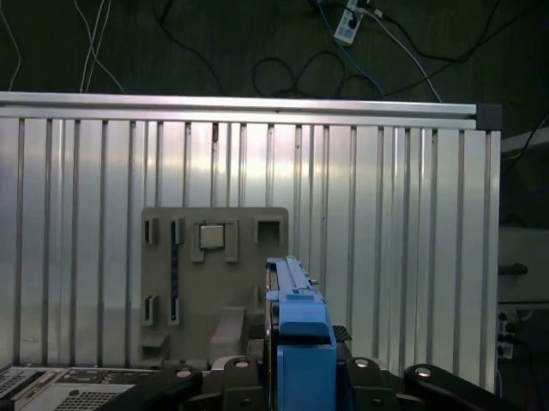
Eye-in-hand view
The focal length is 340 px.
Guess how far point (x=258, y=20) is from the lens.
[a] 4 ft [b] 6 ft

a

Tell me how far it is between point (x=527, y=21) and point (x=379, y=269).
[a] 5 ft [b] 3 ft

a

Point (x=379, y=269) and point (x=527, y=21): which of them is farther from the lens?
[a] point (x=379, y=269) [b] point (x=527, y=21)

b

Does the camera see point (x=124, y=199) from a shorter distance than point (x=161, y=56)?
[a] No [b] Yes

b

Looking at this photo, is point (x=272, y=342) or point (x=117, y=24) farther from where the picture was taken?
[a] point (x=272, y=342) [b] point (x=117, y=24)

b

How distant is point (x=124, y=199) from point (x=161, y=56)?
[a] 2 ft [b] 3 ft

b

